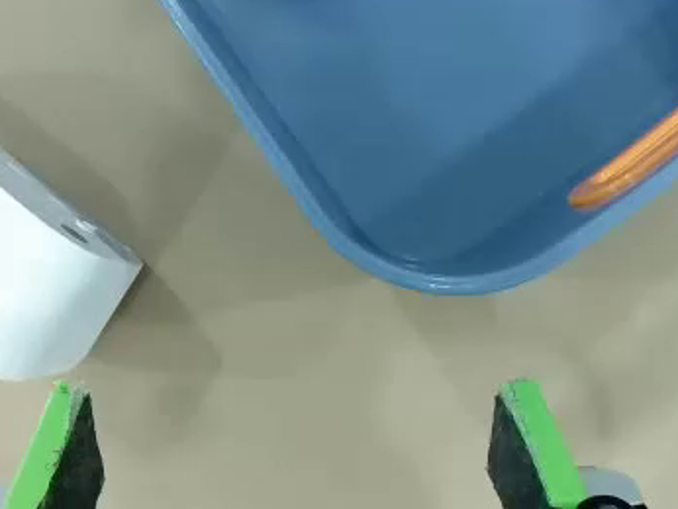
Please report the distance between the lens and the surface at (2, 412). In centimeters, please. Approximately 24.8 cm.
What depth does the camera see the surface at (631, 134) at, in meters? The camera is 0.239 m from the surface at (631, 134).
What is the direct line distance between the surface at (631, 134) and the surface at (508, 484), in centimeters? About 15.8 cm apart.
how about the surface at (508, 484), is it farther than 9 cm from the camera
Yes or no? Yes.
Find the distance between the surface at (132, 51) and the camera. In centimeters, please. I'd say 25.5 cm.
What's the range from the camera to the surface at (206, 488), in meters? It's roughly 0.244 m from the lens.
